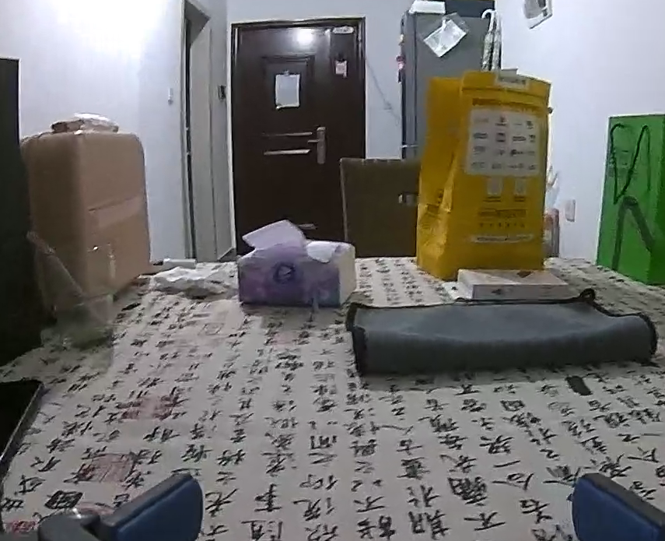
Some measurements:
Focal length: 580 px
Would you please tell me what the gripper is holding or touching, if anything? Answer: The gripper does not appear to be holding or touching anything.
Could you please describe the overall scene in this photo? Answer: The photo shows an indoor room with a table covered by a cloth printed with dark East Asian characters. Several household items rest on the table, including a pack of tissues, a folded cloth and a tall paper-like bag. White walls and a dark door can be seen in the background.
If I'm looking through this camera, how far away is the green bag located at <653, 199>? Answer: About 31 inches.
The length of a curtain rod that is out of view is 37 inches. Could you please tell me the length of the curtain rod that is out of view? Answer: The curtain rod is 37 inches long.
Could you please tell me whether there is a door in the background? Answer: Yes, there is.
